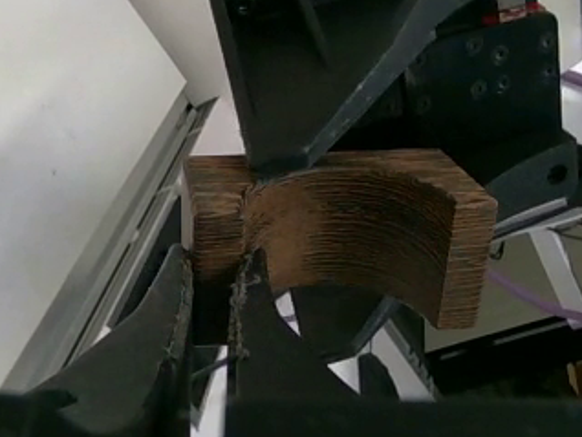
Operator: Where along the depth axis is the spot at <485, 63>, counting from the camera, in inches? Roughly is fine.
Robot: About 9 in
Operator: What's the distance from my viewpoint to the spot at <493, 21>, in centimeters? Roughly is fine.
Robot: About 22 cm
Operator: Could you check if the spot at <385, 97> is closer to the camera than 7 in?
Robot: No
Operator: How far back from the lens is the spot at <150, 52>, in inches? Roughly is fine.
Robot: About 31 in
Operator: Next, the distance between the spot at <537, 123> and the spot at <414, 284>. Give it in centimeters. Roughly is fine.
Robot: About 11 cm
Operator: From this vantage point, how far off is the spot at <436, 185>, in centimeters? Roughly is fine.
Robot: About 15 cm
